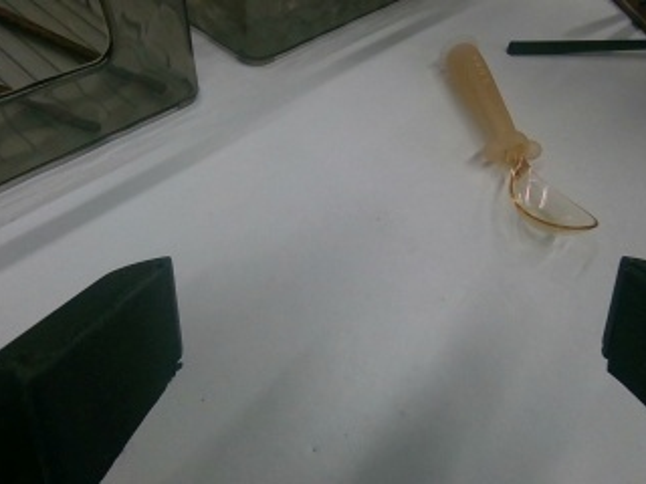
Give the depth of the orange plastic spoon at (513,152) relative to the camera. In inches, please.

I'd estimate 7.5in.

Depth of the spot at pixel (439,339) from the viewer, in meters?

0.142m, roughly.

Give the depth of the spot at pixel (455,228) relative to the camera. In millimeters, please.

It's about 170mm away.

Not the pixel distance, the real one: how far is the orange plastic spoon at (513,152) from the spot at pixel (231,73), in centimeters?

It comes to 13.9cm.

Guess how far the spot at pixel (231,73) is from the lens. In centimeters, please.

About 21.6cm.

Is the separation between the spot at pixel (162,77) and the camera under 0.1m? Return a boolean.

false

